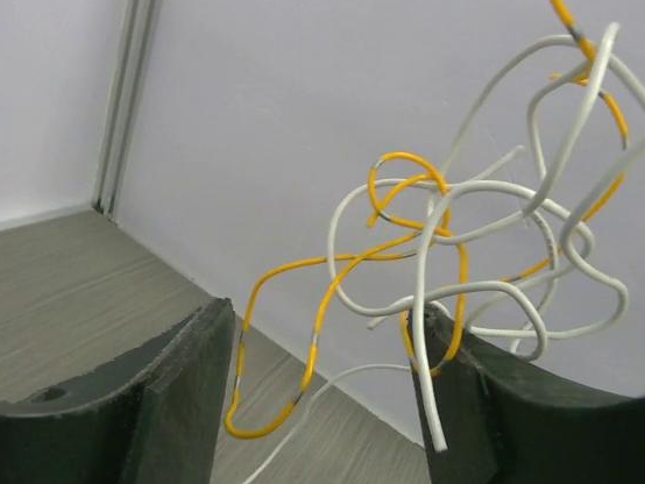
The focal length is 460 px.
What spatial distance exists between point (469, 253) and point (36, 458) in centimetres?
54.1

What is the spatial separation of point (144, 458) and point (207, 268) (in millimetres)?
660

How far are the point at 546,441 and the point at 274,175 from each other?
0.60 metres

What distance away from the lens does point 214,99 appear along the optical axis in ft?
2.13

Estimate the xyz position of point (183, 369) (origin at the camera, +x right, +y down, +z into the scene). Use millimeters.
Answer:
(-31, 28, 100)

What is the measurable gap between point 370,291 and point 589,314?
0.862ft

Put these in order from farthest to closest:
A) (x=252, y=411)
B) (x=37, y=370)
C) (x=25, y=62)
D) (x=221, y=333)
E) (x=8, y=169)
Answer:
(x=8, y=169), (x=25, y=62), (x=252, y=411), (x=37, y=370), (x=221, y=333)

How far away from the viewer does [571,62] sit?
45.8cm

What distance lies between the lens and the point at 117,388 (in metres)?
0.08

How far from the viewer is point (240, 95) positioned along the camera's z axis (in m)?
0.63

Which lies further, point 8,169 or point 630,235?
point 8,169

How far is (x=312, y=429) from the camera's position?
1.773ft

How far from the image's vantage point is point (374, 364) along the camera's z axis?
630mm

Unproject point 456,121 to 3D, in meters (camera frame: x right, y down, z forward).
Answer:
(0.153, -0.136, 0.519)

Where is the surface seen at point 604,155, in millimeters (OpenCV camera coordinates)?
(291, -89, 465)

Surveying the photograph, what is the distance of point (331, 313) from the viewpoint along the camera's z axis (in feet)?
2.12

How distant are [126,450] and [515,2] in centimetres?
53.2

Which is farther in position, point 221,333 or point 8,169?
point 8,169

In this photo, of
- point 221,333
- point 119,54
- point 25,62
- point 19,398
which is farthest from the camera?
point 119,54

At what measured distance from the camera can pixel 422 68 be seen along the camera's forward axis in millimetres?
520

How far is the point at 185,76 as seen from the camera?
2.173 ft

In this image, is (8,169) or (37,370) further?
(8,169)

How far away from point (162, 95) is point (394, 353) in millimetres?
505
